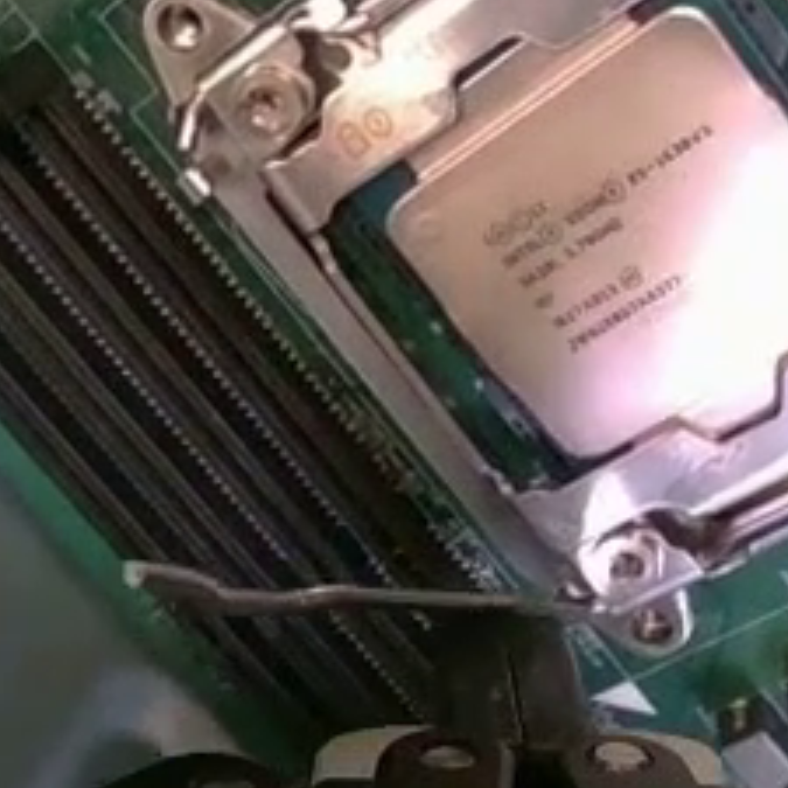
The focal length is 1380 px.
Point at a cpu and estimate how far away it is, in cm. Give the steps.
Position in the image: (653, 267)
Edges: (530, 100), (761, 408)
Size in the image = √((761 - 530)² + (408 - 100)²) = 385 px
True size ≈ 4.3 cm
Depth = focal length · true size / size in the image = 1380 · 4.3 / 385 = 15.4 cm
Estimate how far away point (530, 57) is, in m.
0.142
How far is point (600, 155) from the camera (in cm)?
14.4
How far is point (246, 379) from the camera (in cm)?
16.9
